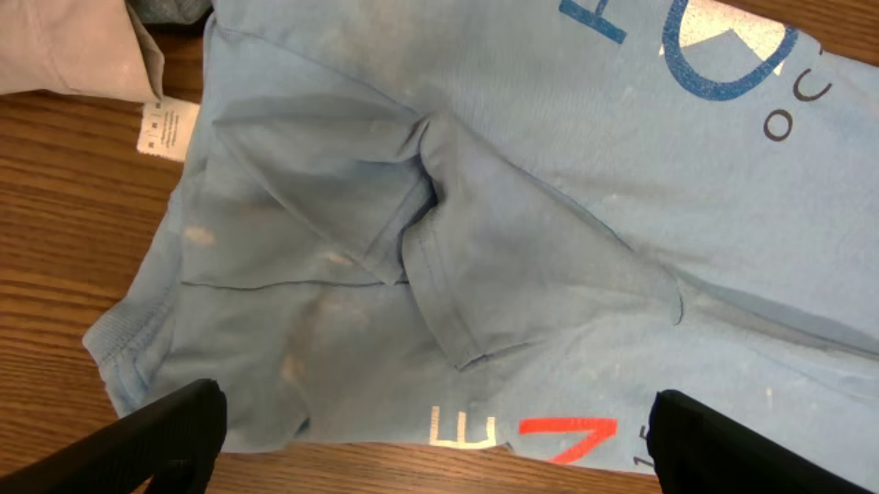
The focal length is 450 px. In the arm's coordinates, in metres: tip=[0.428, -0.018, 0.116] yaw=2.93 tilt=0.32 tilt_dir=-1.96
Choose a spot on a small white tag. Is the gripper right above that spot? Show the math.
Small white tag: pixel (169, 115)
Going straight down, the gripper lands at: (424, 283)
Gap right in the image ≈ -0.114 m
Gap up in the image ≈ 0.076 m
Image right, in the arm's axes = (cos(yaw), sin(yaw)) = (cos(2.93), sin(2.93)) = (-0.978, 0.210)
Image up, in the arm's axes = (-sin(yaw), cos(yaw)) = (-0.210, -0.978)
Move = gap right · image right + gap up · image up = -0.114 · (-0.978, 0.210) + 0.076 · (-0.210, -0.978) = (0.096, -0.098) m
Target = tip + move = (0.428, -0.018) + (0.096, -0.098) = (0.524, -0.116) m
Distance to move = √(0.096² + (-0.098)²) = 0.137 m
Lined up (within 0.02 m)? 0.137 ≥ 0.02, so no
